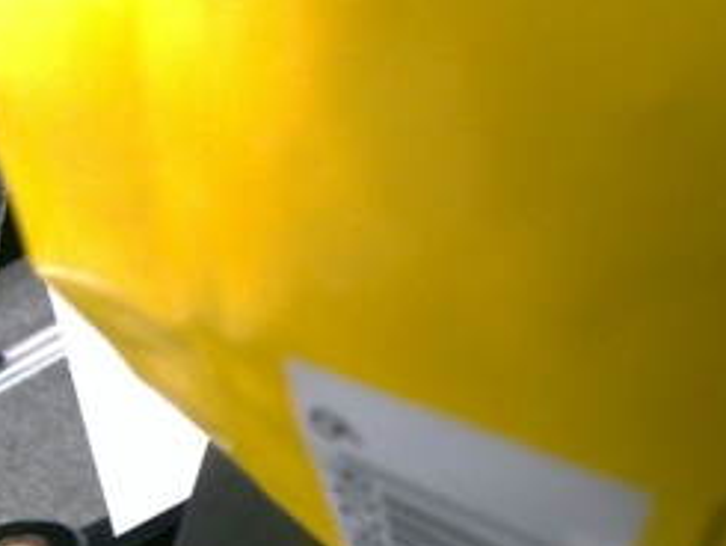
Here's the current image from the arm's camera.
[request] What's the range from the camera to the spot at pixel (x=134, y=390), in m? A rough figure will do. Just the number.
[reply] 0.26
[request] How far does the spot at pixel (x=51, y=405) sit from the spot at pixel (x=134, y=399), in m? A rough figure will do. Just the number.
[reply] 1.04
[request] From this vantage point, how far off is the spot at pixel (x=51, y=405), in m? A rough figure will do. Just the number.
[reply] 1.17
[request] When you look at this photo, can you tell me which of the two, the spot at pixel (x=51, y=446) or the spot at pixel (x=19, y=336), is positioned farther away from the camera that took it?
[reply] spot at pixel (x=19, y=336)
[request] depth of the spot at pixel (x=134, y=399)
(Unit: m) A rough figure will do. Just the number.
[reply] 0.26
[request] how far the spot at pixel (x=134, y=390) from the spot at pixel (x=51, y=446)
(Unit: m) A rough figure will do. Just the number.
[reply] 0.98
